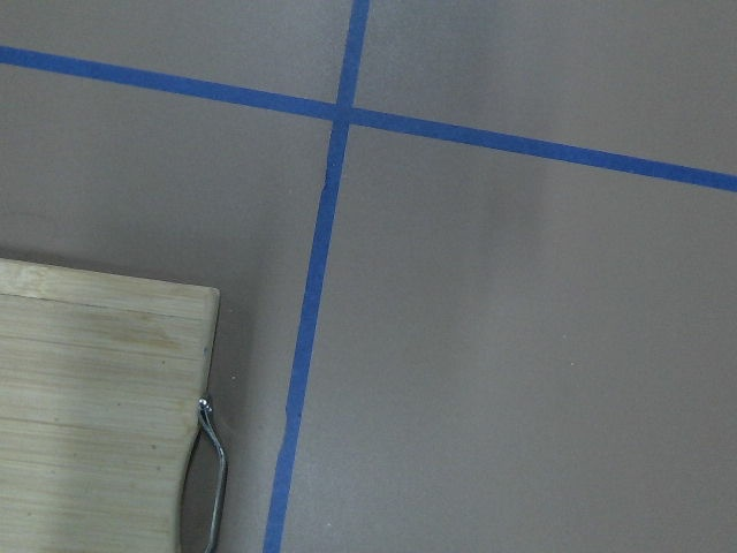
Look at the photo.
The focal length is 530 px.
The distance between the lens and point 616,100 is 34.4 cm.
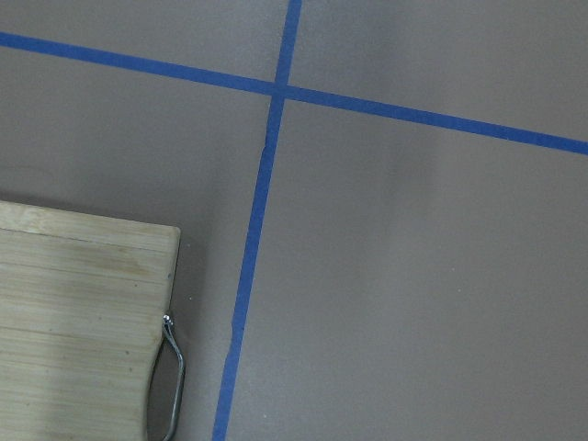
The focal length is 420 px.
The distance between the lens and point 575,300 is 34.7 cm.
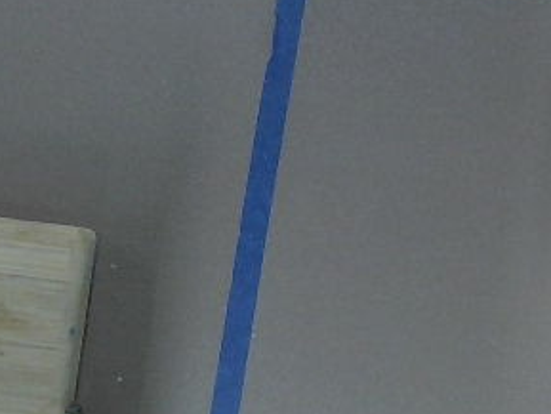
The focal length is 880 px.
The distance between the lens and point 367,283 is 32.3 cm.
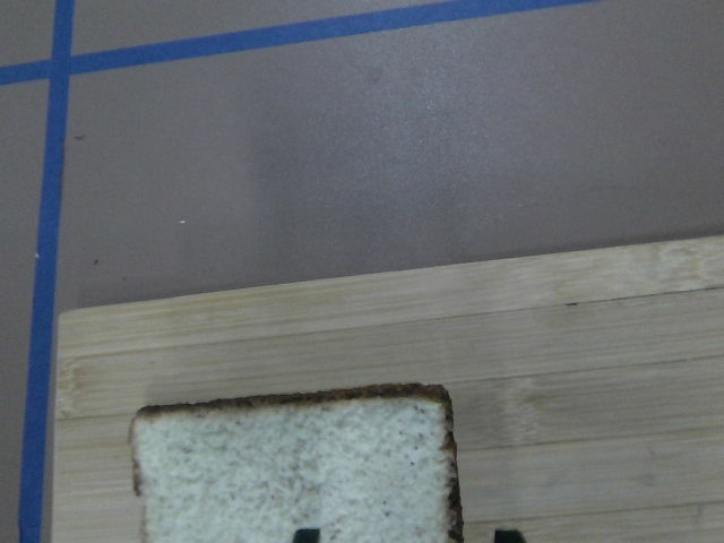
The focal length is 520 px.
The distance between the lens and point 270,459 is 17.2 cm.
